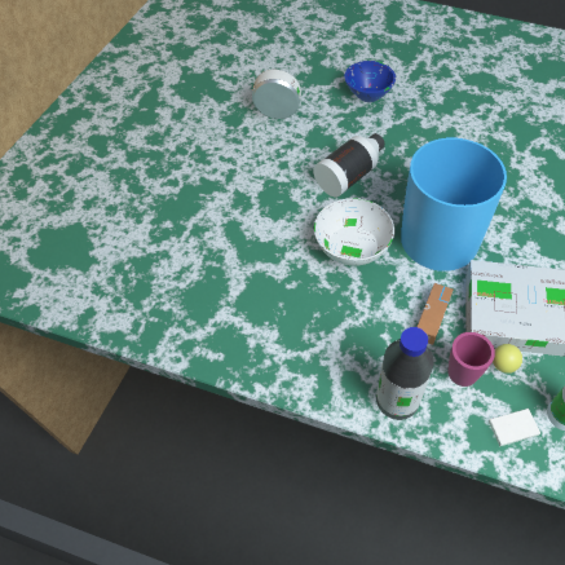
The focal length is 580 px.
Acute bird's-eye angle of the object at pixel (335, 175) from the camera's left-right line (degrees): 45 deg
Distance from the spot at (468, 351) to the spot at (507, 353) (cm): 5.0 cm
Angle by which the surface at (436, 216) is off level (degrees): 89 deg
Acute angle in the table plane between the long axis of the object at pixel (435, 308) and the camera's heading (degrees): 30 deg
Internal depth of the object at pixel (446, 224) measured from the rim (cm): 14.2 cm
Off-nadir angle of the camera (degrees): 35 deg
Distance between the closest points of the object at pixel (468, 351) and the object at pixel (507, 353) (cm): 1.6 cm
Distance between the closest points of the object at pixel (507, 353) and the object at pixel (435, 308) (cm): 7.9 cm
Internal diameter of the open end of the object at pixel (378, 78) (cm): 8.6 cm
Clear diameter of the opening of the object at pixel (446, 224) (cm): 12.5 cm
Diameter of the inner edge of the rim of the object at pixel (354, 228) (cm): 11.6 cm
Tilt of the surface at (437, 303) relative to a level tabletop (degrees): 0 deg
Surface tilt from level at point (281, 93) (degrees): 90 deg
